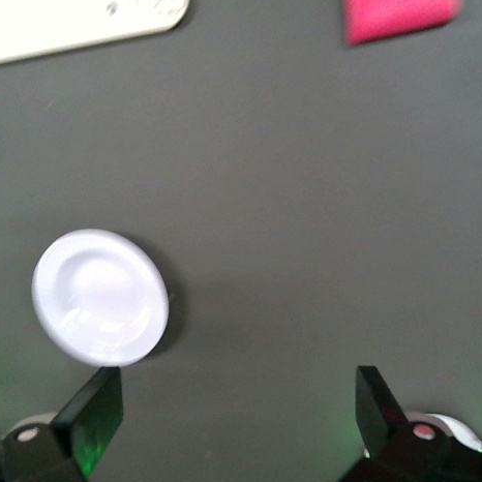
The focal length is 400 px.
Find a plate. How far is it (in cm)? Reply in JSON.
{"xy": [99, 294], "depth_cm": 63.6}
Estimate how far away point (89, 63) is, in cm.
55.4
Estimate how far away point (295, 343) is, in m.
0.61
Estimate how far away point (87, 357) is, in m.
0.65
